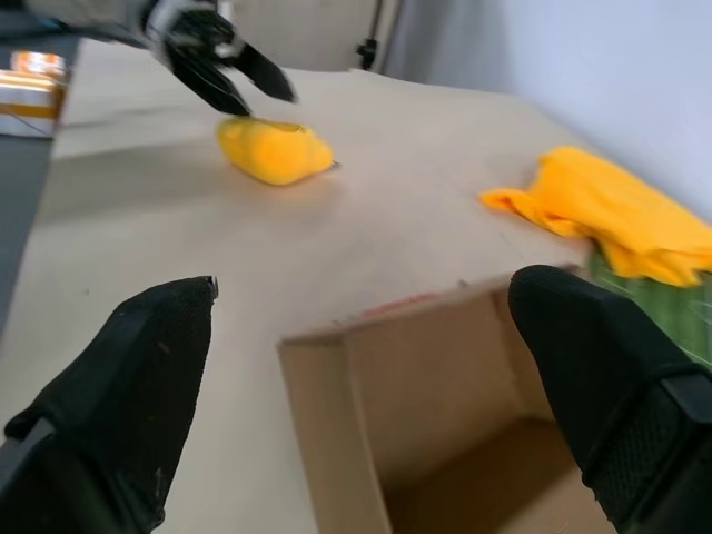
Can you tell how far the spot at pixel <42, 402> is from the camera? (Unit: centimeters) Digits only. 5.6
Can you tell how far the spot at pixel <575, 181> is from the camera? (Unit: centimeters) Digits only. 49.7
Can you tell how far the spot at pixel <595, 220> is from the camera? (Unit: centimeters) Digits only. 45.8
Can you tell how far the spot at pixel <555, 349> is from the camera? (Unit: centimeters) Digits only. 8.2
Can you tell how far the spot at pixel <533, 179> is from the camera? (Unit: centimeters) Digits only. 59.5
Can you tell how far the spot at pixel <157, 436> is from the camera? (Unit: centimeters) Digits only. 6.8
